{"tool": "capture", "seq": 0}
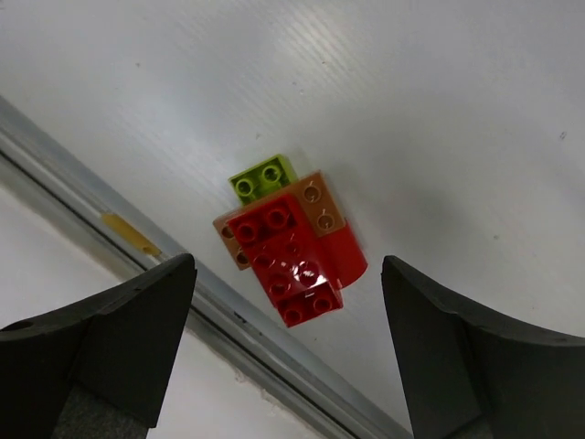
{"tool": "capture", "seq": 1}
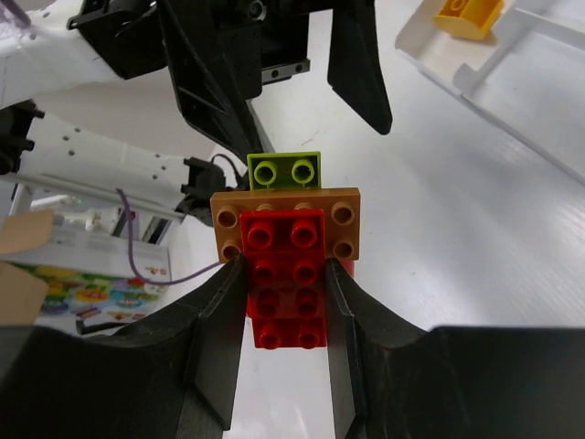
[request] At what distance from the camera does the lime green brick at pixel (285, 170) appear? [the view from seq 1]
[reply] 6.2 inches
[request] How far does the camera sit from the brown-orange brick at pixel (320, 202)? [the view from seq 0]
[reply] 7.1 inches
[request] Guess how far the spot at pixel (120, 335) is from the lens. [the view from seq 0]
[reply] 3.5 inches
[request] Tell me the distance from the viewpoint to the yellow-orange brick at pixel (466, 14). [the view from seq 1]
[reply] 13.4 inches
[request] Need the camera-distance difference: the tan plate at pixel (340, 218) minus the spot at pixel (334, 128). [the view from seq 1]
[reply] -15.0 inches
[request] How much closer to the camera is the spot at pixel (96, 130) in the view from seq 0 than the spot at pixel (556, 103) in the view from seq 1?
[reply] 3.3 inches
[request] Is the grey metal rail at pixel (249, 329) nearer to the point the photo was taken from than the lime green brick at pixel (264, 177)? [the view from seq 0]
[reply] No
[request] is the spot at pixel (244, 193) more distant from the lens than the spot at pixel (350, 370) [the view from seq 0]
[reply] No
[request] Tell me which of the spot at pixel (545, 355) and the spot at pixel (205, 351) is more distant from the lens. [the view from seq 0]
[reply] The spot at pixel (205, 351)
